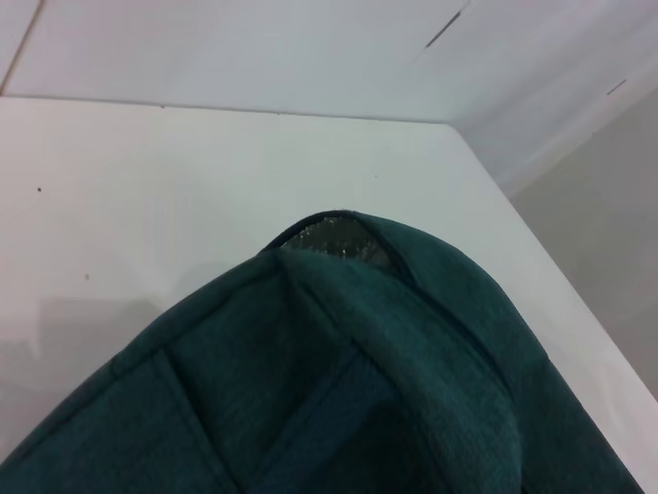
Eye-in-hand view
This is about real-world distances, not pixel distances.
What's the length of the vector from the spot at pixel 356,119 to the spot at pixel 615,277? Answer: Around 39.3 in
If you measured straight from the spot at pixel 263,115 to the spot at pixel 593,392 with a ruler, what would you get? Answer: Around 17.7 in
From this vantage point, how far off is the spot at pixel 356,119? Answer: Around 26.2 in
Quick one: depth of the spot at pixel 87,18? Answer: Around 14.0 in
42 in: is the spot at pixel 594,418 farther than that from the camera? Answer: Nope
Which is the more distant of the spot at pixel 615,277 and the spot at pixel 263,115? Answer: The spot at pixel 615,277
I want to know how far the spot at pixel 593,392 is from the camera. Answer: Around 26.5 in
How far back from the lens is the spot at pixel 457,154? Answer: Around 31.5 in
